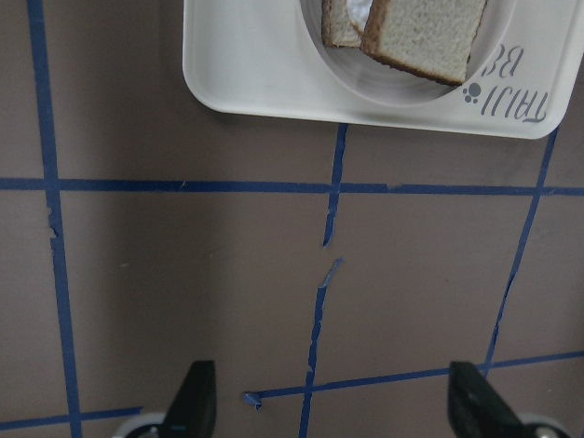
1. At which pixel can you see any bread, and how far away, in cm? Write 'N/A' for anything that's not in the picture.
[428, 34], 33.8 centimetres
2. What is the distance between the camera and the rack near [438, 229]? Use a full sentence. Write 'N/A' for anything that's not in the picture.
N/A
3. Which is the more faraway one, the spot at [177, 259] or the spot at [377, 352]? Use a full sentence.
Of the spot at [177, 259] and the spot at [377, 352], the more distant from the viewpoint is the spot at [377, 352].
